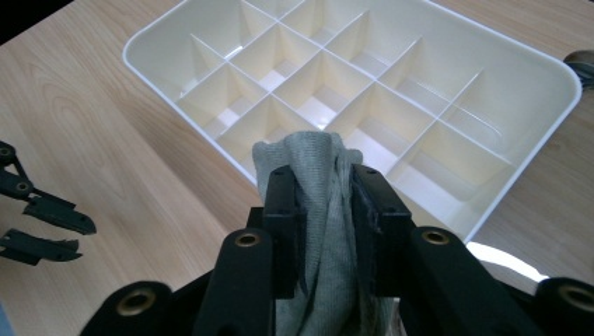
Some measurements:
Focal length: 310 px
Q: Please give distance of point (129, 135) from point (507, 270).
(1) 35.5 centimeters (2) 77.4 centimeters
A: 1
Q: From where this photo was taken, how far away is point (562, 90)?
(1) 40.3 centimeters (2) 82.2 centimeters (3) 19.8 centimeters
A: 3
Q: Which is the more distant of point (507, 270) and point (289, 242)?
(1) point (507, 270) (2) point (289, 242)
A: 1
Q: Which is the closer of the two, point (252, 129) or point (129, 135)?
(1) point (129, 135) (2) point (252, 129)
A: 2
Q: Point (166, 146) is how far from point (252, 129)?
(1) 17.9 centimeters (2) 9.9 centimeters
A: 2
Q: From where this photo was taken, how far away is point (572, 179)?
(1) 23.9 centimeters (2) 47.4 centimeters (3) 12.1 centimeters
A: 1
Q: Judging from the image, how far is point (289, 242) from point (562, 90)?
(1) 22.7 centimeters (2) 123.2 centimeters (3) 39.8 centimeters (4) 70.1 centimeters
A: 1
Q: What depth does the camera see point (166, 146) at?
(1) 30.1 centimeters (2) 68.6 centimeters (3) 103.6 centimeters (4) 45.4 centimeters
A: 1
